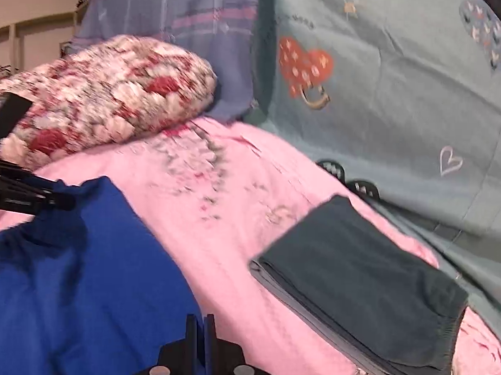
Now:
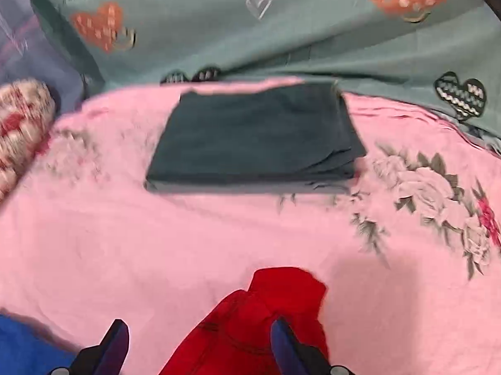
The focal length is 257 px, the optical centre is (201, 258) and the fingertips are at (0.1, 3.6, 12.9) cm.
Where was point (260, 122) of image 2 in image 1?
[389, 286]
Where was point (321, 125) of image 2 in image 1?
[435, 332]
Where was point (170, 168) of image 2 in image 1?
[286, 268]
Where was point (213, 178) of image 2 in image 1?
[317, 312]
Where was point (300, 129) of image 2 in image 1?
[418, 323]
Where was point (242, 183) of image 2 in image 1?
[336, 334]
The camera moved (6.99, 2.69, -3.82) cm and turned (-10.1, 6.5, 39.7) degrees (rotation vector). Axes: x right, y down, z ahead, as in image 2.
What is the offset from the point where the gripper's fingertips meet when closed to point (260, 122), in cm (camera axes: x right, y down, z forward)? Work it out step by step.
In image 1: (389, 286)
Lens distortion: too large to triangulate
Estimated depth ≈ 27.4 cm
Right of the camera ≈ 7.2 cm
Down from the camera ≈ -16.6 cm
From the fingertips = (right, down, depth) - fingertips = (7.2, -16.6, 27.4) - (0.1, 3.6, 12.9) = (7.1, -20.2, 14.5) cm
Between the fingers? no
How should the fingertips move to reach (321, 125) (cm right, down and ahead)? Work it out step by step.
In image 1: (435, 332)
Lens distortion: too large to triangulate
Estimated depth ≈ 23.1 cm
Right of the camera ≈ 13.1 cm
Down from the camera ≈ -14.5 cm
From the fingertips = (right, down, depth) - fingertips = (13.1, -14.5, 23.1) - (0.1, 3.6, 12.9) = (13.0, -18.1, 10.2) cm
Between the fingers? no
